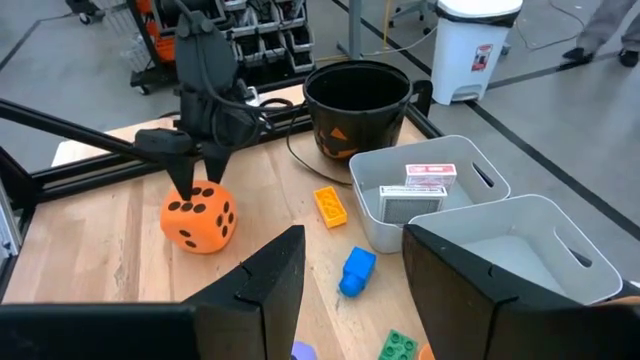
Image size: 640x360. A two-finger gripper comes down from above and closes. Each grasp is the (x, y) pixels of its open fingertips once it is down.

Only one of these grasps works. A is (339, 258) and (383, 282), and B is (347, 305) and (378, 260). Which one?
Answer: A

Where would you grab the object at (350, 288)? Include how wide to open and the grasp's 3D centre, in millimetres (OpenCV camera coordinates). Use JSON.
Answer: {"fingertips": [[338, 268], [374, 287]], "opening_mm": 54, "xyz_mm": [46, 127, 426]}

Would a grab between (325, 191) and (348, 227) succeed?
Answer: Yes

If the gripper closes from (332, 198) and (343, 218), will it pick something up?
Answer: No

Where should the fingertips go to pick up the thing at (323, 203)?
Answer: [[311, 195], [335, 233]]

